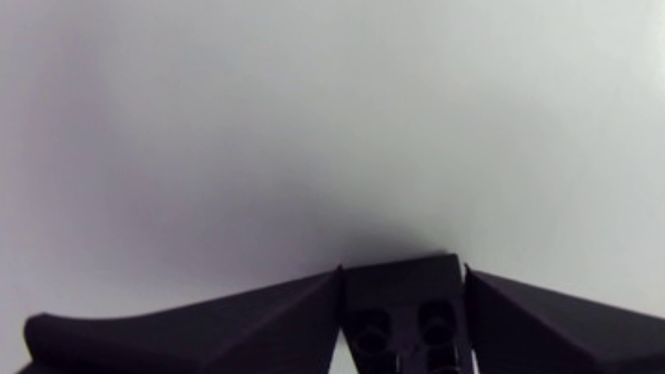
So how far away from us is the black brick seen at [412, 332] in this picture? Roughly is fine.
Around 0.10 m.
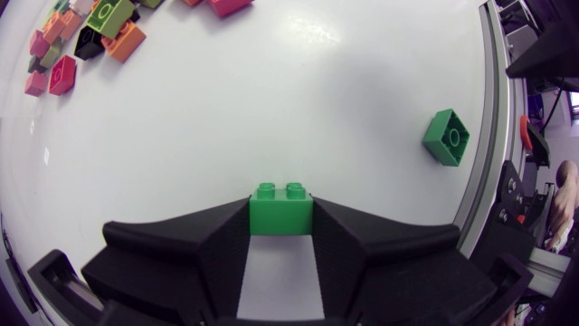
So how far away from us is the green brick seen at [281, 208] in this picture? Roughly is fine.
Around 0.10 m.
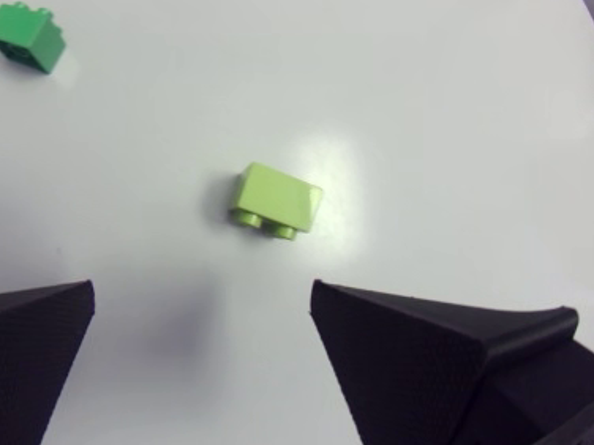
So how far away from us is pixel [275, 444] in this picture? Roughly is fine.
Around 0.17 m.
